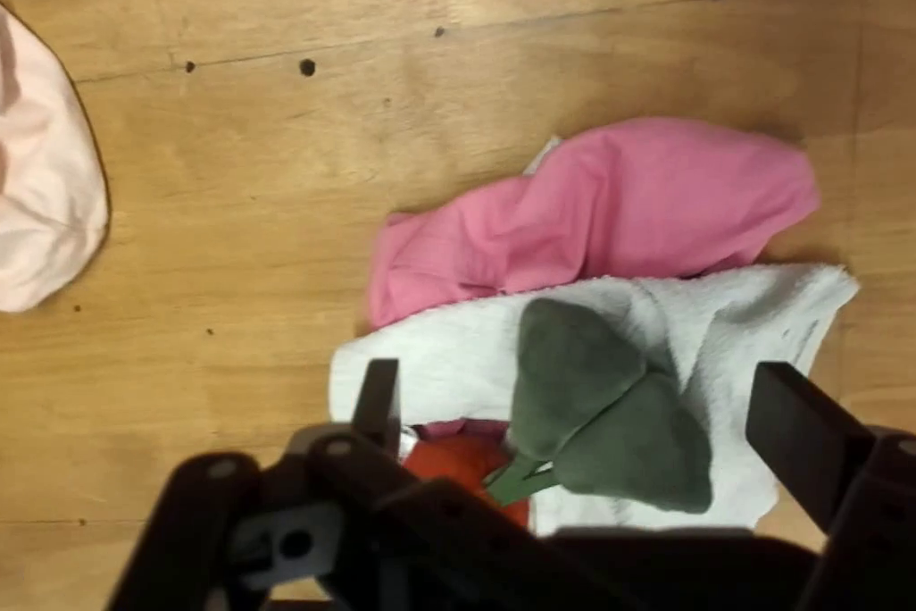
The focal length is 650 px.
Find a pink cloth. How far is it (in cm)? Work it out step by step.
Location: (659, 198)
Endpoints: (376, 245), (812, 172)
Size in the image = sqrt((812 - 376)**2 + (245 - 172)**2) = 442 px
True size ~ 22.5 cm
Depth = focal length * true size / size in the image = 650 * 22.5 / 442 = 33.1 cm
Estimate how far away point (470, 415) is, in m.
0.387
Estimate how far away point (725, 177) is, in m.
0.321
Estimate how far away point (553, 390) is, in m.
0.320
